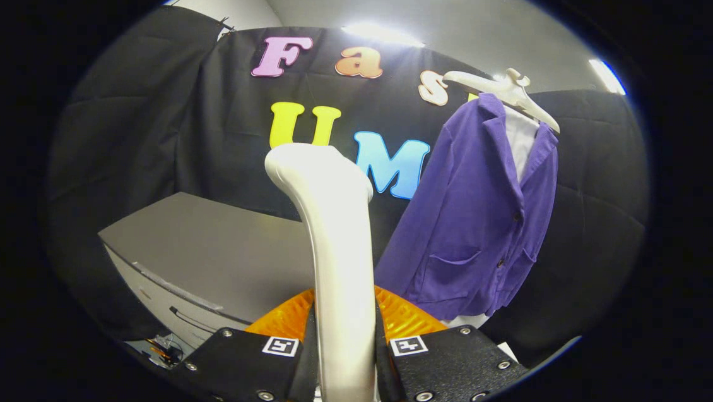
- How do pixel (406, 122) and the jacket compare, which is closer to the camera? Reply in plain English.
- The jacket is closer.
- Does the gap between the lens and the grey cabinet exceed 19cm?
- Yep
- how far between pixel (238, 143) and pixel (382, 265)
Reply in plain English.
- Estimated: 80.7cm.
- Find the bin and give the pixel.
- I can't see the bin here.
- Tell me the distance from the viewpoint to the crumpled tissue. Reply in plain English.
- This photo doesn't show any crumpled tissue.
